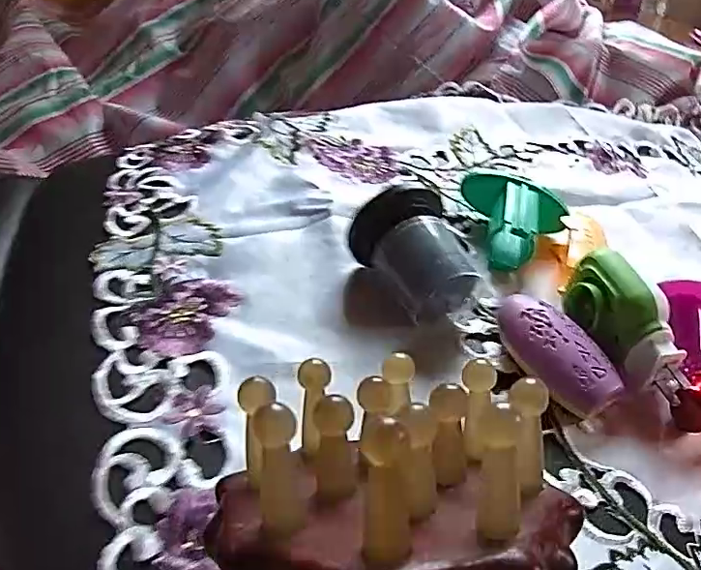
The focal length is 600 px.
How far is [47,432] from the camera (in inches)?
9.33

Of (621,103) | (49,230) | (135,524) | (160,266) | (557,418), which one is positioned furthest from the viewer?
(621,103)

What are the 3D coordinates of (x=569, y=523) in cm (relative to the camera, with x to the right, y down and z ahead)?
(3.4, 3.6, 8.2)

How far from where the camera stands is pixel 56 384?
0.850 feet

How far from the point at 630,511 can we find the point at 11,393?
0.968 feet

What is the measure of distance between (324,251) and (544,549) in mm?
286

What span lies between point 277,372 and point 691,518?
0.671 ft

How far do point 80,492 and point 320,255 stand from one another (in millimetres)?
190

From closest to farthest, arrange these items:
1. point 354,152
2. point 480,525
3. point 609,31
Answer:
point 480,525, point 354,152, point 609,31

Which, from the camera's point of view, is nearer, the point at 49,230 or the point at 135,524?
the point at 135,524

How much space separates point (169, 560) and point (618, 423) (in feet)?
0.71

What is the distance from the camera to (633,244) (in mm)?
402

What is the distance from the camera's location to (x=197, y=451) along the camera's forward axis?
0.23 m

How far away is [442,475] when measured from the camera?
0.278 ft

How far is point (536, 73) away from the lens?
0.59 meters

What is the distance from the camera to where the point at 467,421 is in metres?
0.09

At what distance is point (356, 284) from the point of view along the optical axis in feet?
1.08

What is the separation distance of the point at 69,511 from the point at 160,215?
8.44 inches

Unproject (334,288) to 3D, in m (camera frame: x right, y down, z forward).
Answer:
(-0.009, 0.002, 0.327)

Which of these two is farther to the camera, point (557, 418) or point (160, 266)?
point (160, 266)

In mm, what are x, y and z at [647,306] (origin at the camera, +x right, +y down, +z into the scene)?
(147, 6, 271)

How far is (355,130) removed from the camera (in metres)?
0.49

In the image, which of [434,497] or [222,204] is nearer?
[434,497]
